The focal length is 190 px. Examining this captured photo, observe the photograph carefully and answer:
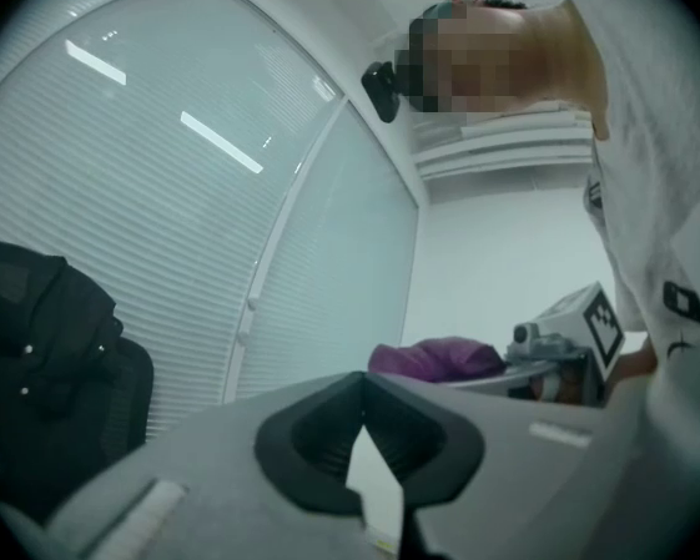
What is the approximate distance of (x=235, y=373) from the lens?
48.5 centimetres

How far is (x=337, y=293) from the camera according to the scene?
0.85 m

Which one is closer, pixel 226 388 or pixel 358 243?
pixel 226 388

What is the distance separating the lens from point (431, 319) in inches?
51.77

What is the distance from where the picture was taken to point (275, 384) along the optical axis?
23.61 inches

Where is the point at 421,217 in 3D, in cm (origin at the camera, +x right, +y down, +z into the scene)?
(65.7, -57.9, 163.0)

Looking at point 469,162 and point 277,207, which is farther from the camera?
point 469,162

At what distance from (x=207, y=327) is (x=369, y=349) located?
0.83m

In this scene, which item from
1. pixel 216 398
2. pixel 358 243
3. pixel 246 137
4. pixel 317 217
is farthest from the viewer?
pixel 358 243

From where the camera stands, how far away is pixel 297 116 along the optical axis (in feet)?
2.12

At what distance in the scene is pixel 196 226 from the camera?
0.42 metres

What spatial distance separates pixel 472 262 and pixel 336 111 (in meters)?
1.39

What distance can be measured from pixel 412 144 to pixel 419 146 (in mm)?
238

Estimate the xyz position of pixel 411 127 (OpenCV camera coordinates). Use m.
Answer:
(0.641, -1.606, 1.609)

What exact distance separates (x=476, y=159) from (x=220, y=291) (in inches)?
78.52

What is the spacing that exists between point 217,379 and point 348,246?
75.9 centimetres

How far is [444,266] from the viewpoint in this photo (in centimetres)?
144.1

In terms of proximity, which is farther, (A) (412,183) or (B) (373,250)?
(A) (412,183)

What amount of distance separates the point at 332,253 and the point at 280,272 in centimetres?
27.2

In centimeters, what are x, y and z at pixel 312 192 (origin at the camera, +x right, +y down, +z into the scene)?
(-15.7, -36.7, 73.8)

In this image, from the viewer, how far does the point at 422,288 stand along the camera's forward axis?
1458mm

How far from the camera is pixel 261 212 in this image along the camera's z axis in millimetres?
576

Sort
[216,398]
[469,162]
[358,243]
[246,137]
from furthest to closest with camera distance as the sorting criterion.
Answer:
[469,162]
[358,243]
[246,137]
[216,398]
